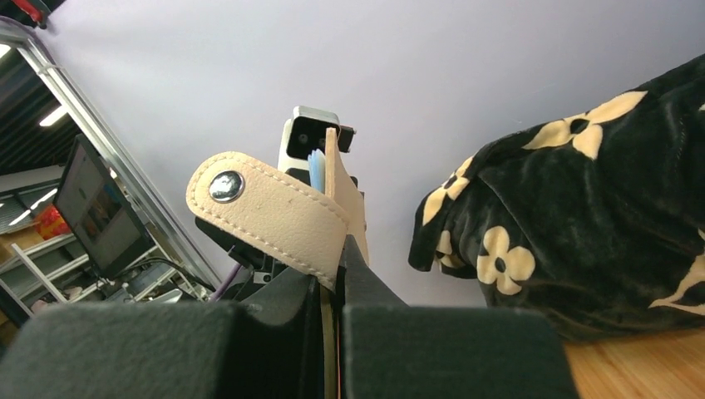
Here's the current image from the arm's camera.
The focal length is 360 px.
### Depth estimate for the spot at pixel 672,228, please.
Looks like 0.397 m.

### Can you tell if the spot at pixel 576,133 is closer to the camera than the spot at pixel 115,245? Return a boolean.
True

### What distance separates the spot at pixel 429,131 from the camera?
Roughly 0.637 m from the viewpoint.

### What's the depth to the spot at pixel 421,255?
0.619 m.

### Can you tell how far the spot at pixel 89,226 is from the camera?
The depth is 0.677 m.

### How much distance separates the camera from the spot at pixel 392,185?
Estimated at 0.669 m.

